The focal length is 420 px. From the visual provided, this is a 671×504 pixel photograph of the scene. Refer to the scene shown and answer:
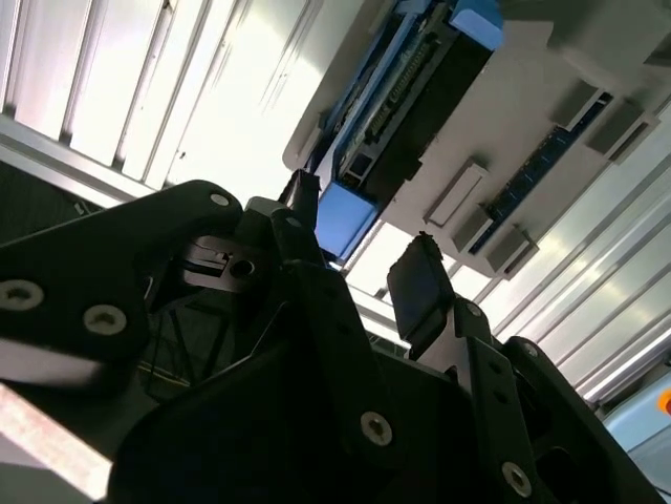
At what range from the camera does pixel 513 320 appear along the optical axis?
0.39 metres

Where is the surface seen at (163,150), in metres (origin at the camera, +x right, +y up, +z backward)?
(-0.128, 0.075, -0.311)

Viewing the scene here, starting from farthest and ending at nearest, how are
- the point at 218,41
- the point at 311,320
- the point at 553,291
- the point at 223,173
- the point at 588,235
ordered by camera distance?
1. the point at 553,291
2. the point at 588,235
3. the point at 223,173
4. the point at 218,41
5. the point at 311,320

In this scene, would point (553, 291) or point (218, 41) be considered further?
point (553, 291)

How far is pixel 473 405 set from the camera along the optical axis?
0.265ft

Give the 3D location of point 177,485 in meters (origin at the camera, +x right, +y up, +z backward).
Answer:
(-0.020, -0.030, -0.053)

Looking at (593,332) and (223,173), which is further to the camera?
(593,332)

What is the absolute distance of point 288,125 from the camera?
300 millimetres

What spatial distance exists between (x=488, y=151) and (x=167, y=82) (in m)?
0.23

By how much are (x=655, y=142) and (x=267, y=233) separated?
32.8 centimetres

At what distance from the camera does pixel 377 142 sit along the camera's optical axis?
14.9 cm

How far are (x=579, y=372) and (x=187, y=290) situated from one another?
0.44m

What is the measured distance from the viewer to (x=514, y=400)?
86 millimetres

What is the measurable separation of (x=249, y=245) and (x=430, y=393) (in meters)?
0.05

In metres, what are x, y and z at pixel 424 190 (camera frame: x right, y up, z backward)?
(0.068, 0.045, -0.314)

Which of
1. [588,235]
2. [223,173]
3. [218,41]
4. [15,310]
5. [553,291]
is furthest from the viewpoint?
[553,291]

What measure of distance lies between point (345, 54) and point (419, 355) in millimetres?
219

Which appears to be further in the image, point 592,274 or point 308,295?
point 592,274

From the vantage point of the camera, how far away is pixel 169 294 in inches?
3.74

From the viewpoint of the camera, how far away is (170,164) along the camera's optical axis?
31.6 cm

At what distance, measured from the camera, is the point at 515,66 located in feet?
0.89

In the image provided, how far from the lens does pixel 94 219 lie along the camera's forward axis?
79mm

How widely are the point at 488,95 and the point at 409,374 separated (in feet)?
0.81
